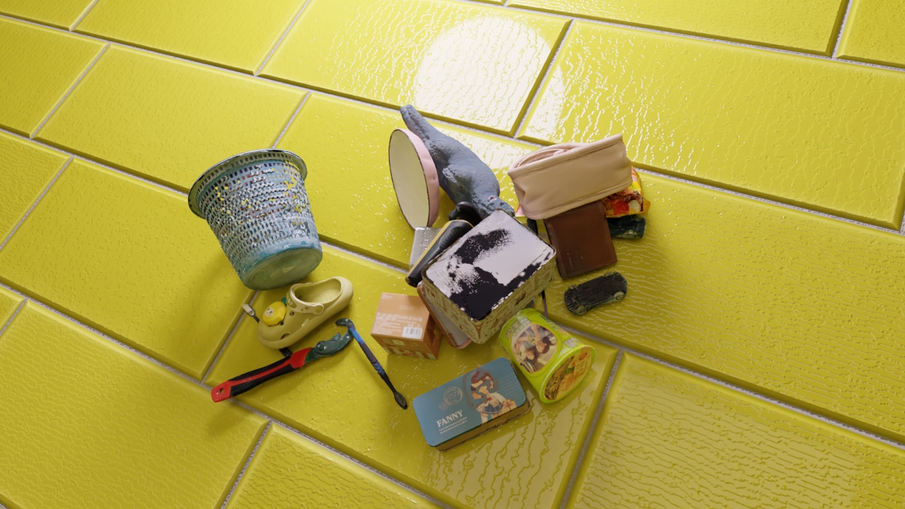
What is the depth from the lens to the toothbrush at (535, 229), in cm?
108.1
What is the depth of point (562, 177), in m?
1.077
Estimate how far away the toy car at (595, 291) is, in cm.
107.0
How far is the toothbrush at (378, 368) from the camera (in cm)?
110.4
